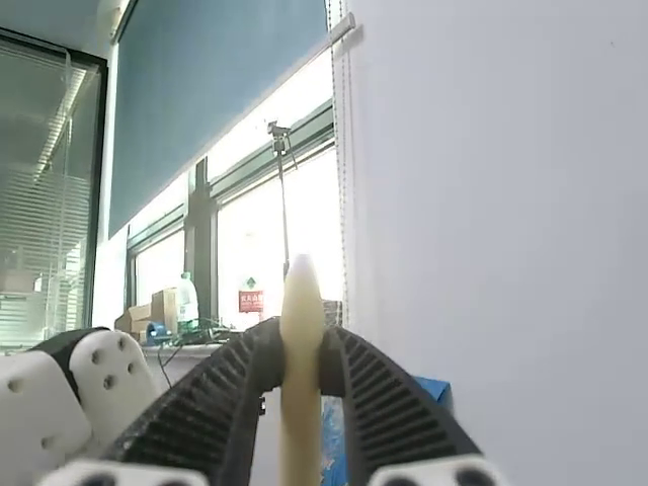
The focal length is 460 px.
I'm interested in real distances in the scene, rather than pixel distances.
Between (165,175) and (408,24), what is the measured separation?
4.019 feet

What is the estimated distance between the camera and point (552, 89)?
51.4 centimetres

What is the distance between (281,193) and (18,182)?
185.4 centimetres

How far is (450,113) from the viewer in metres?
0.625

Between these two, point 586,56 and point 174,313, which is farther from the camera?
point 174,313

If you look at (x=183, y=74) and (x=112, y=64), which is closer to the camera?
(x=183, y=74)

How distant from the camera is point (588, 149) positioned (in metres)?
0.473

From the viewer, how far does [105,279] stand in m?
2.353

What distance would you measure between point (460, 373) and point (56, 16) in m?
2.880

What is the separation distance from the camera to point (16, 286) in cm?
221.1

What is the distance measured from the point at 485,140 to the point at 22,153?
249.1cm

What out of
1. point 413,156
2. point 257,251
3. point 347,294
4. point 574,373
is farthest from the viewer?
point 257,251

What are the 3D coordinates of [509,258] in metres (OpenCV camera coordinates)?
(0.203, 0.018, 0.527)

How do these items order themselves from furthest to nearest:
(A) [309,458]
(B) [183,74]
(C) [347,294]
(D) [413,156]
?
(B) [183,74]
(C) [347,294]
(D) [413,156]
(A) [309,458]

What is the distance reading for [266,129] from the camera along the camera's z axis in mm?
1177

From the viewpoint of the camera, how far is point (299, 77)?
1041 mm

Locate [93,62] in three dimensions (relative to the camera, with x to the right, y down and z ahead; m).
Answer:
(-1.344, -1.014, 2.561)

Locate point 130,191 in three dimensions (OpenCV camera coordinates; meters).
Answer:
(-0.915, -0.232, 2.055)

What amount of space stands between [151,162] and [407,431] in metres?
1.939

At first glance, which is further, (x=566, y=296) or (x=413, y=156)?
(x=413, y=156)

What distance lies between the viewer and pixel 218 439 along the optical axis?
0.084 m

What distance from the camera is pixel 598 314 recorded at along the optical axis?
44.6cm

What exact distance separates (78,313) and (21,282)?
0.294m
